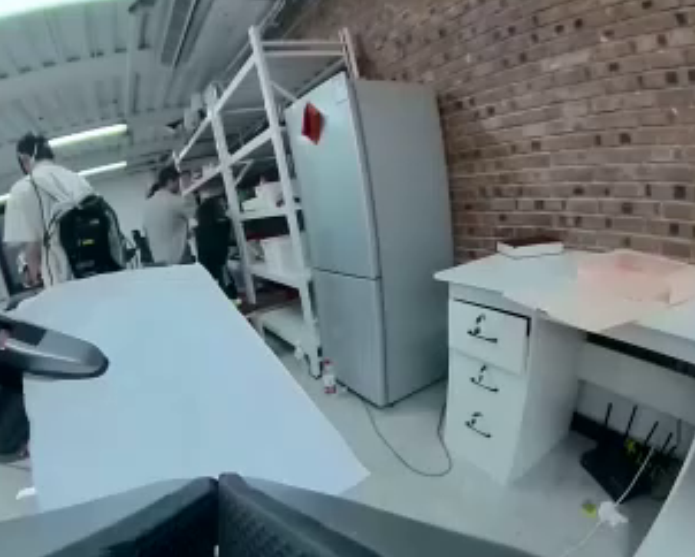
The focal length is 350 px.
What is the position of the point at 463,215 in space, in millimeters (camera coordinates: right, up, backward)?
(681, 362, -2132)

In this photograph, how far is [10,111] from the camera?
9.527 feet

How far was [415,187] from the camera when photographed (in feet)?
6.29

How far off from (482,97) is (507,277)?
3.367 ft

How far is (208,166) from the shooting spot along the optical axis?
3775mm

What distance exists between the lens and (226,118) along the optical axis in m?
2.89

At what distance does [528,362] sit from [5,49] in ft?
15.26

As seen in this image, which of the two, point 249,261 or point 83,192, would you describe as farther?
point 249,261

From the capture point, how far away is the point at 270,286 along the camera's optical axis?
3206 millimetres

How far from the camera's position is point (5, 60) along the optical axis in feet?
6.94

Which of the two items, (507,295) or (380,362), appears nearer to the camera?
(507,295)

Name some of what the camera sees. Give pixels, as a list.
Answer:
- paper (166, 383)

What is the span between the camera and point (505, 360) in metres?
1.34

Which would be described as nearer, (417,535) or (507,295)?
(417,535)

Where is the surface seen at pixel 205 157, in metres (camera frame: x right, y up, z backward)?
(-1.695, 1.581, -4.061)

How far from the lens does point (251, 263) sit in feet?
9.77

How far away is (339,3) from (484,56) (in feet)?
4.28

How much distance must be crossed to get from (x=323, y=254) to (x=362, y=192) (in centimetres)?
51.3
